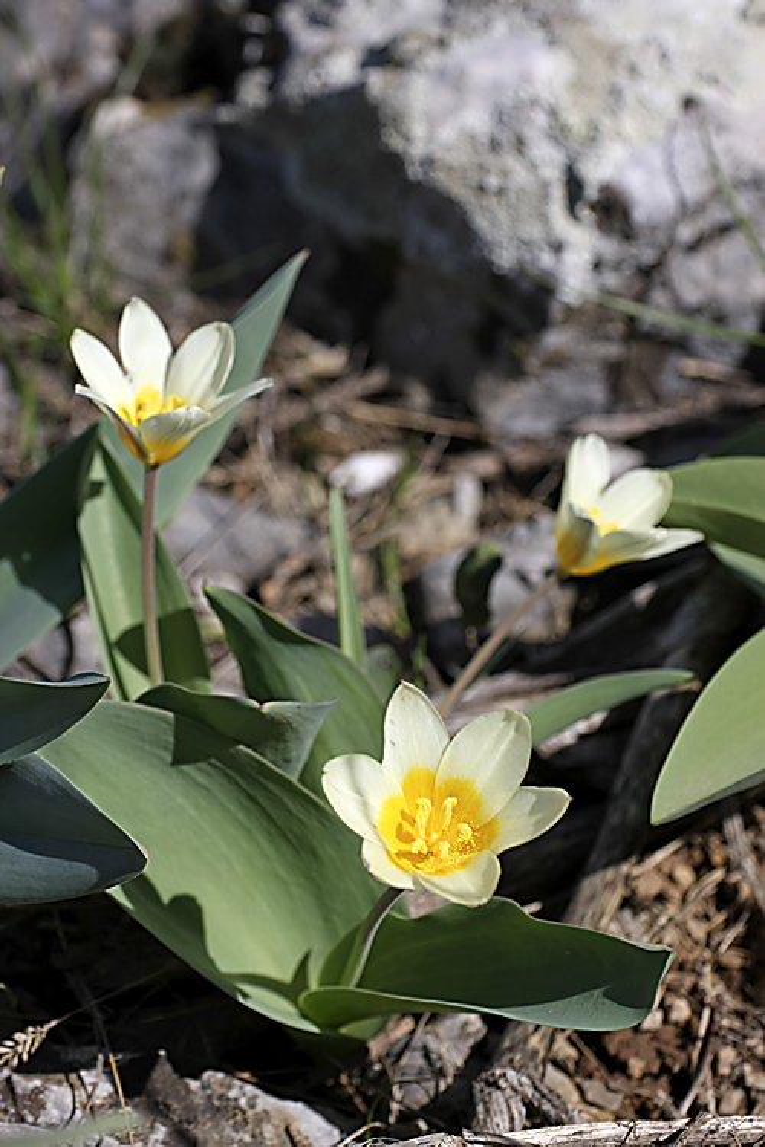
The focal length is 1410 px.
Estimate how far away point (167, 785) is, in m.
0.37
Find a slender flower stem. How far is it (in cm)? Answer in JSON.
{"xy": [150, 578], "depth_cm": 39.6}
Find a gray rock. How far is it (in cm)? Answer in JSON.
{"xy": [143, 190], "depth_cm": 73.4}
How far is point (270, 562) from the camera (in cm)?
65.7
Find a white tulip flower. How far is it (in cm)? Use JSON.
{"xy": [442, 800], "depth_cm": 34.7}
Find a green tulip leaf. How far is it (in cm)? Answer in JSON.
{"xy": [493, 971], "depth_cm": 35.9}
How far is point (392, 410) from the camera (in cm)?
72.4
